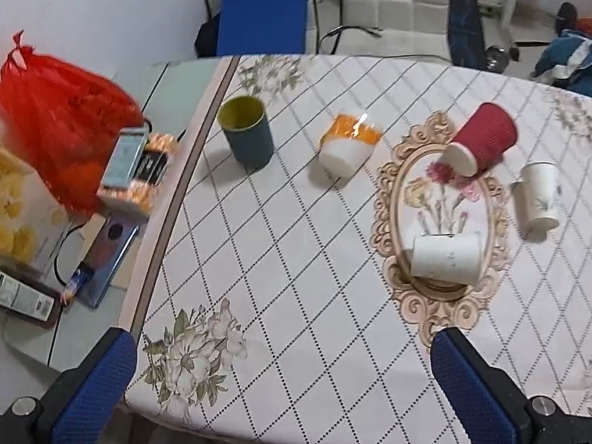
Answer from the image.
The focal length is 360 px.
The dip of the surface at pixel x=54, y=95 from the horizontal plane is 69 degrees.
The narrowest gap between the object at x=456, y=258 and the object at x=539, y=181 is 4.6 in.
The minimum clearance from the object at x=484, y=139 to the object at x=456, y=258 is 4.4 in.
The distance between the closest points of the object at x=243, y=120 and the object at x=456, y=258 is 9.9 in.
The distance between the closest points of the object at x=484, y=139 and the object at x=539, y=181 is 1.5 in.
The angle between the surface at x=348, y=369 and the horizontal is 0 degrees.
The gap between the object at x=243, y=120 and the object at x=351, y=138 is 2.9 in.
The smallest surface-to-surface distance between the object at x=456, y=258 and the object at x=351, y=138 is 5.3 in.
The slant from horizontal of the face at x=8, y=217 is 85 degrees.
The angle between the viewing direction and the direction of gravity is 27 degrees.
